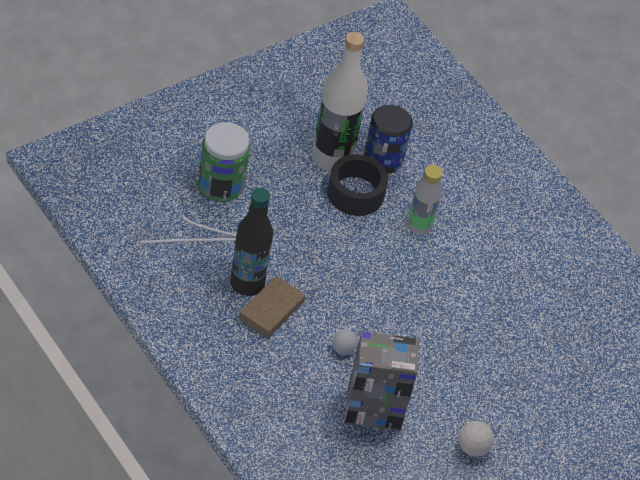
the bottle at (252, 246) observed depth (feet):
9.6
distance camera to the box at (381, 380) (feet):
9.2
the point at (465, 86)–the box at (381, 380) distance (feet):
2.6
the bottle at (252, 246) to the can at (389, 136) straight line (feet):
1.2
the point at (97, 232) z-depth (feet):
10.1
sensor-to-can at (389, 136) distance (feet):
10.4
